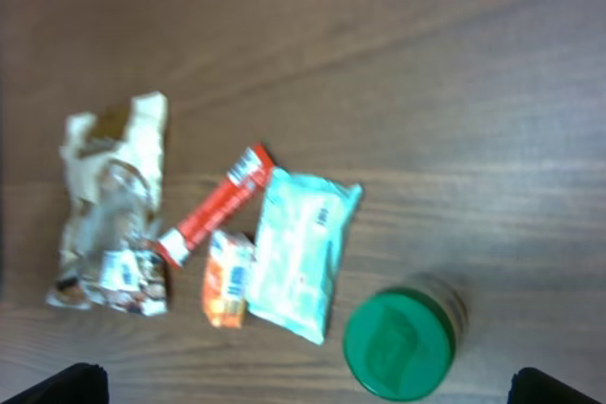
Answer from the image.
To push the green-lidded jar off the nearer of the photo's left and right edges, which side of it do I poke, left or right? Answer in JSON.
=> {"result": "left"}
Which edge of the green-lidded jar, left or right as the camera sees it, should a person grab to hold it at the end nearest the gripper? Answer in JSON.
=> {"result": "left"}
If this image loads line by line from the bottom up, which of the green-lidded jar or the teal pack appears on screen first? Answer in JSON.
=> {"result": "the green-lidded jar"}
